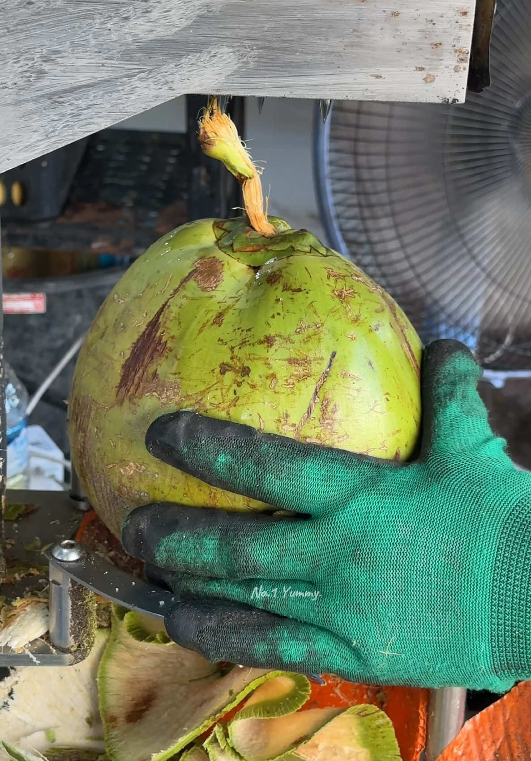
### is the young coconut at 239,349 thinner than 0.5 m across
yes

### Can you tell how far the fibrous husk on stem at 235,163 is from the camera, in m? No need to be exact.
0.59 m, roughly.

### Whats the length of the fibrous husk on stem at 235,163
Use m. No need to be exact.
I'd guess 0.07 m.

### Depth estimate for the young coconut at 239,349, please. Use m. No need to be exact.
Estimated at 0.56 m.

